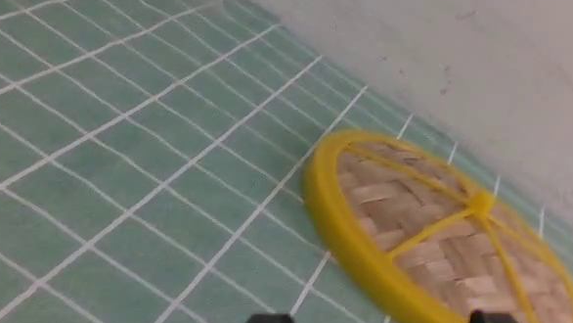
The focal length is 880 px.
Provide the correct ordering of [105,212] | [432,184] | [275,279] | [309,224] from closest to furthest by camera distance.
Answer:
[105,212] → [275,279] → [309,224] → [432,184]

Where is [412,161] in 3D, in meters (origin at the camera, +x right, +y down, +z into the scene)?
(0.089, 0.000, 0.624)

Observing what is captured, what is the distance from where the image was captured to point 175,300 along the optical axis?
41.8 cm

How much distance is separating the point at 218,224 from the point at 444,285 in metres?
0.141

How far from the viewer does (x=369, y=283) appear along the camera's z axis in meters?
0.509

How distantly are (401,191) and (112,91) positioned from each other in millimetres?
194

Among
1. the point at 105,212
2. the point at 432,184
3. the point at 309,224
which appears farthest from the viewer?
the point at 432,184

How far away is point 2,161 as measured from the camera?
43.7 cm

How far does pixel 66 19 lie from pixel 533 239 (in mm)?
368

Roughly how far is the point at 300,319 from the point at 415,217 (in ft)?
0.431

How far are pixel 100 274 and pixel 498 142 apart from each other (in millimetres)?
481

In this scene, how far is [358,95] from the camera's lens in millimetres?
770

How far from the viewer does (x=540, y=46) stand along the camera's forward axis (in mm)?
757

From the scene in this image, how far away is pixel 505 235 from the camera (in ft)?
1.958

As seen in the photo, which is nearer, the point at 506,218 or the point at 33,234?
the point at 33,234

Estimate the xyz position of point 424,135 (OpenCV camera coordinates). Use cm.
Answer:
(12.3, -2.3, 77.6)

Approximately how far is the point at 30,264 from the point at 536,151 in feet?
1.715

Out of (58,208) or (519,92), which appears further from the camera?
(519,92)

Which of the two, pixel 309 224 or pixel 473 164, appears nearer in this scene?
pixel 309 224

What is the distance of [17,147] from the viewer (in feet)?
1.485

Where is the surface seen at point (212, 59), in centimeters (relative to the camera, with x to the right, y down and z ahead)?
(-5.5, -7.7, 66.5)

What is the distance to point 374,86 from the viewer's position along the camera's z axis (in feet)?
2.660

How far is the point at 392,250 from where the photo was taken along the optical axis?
20.66 inches
